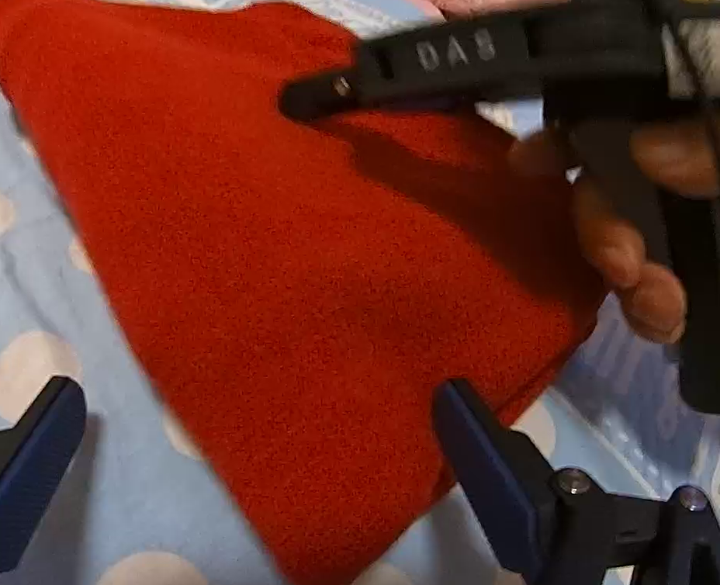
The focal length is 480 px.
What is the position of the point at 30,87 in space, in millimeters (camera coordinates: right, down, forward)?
(-123, -79, 137)

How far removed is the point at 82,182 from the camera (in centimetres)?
13.1

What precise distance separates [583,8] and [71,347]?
0.543 ft

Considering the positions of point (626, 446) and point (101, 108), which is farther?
point (626, 446)

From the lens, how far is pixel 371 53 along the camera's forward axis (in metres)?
0.116

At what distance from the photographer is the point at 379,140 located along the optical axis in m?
0.180

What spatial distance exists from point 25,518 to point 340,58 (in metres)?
0.245

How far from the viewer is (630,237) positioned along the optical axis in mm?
121

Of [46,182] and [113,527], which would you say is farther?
[46,182]

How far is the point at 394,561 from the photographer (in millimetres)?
119

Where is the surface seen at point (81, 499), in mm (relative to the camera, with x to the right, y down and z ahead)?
(-67, 55, 97)

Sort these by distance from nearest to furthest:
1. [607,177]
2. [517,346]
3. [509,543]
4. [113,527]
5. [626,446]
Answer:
[509,543] → [113,527] → [607,177] → [517,346] → [626,446]

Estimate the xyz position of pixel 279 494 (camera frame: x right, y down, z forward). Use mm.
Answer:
(-18, 50, 108)

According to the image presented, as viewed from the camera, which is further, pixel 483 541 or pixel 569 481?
pixel 483 541

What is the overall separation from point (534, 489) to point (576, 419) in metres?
0.115

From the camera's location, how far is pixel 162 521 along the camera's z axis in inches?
4.08

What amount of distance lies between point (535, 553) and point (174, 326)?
0.102 meters

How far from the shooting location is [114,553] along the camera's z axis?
0.093 meters

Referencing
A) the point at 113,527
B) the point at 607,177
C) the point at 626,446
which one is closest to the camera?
the point at 113,527

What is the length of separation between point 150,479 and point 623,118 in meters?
0.155

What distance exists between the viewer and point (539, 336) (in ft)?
0.503

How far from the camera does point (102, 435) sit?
11.0 centimetres

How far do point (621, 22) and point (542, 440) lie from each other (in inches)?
5.45
